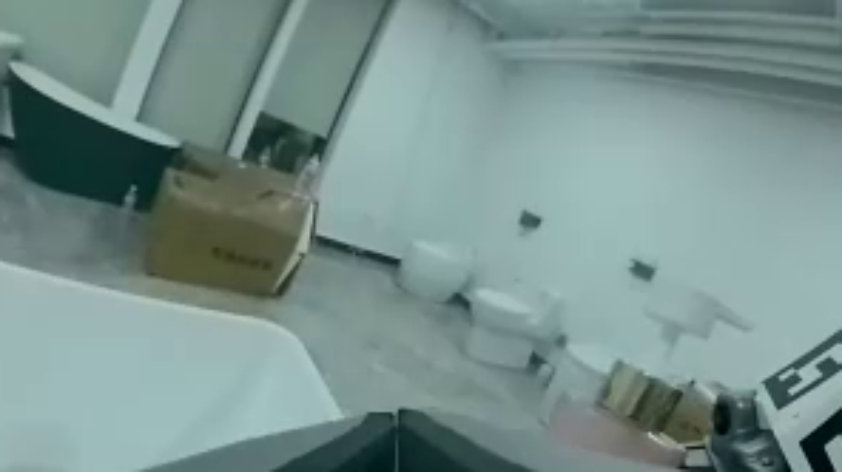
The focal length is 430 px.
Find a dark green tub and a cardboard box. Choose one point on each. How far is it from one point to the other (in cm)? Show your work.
Dark green tub: pixel (86, 137), depth ≈ 247.9 cm
Cardboard box: pixel (231, 234), depth ≈ 225.9 cm
Difference in the image plane ≈ 126.1 cm
Depth difference = 247.9 − 225.9 = 22.0 cm
Total distance = √(difference in the image plane² + depth difference²) = √(126.1² + 22.0²) = 128.0 cm
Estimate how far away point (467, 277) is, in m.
3.992
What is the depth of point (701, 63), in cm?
253.0
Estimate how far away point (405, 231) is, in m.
4.534
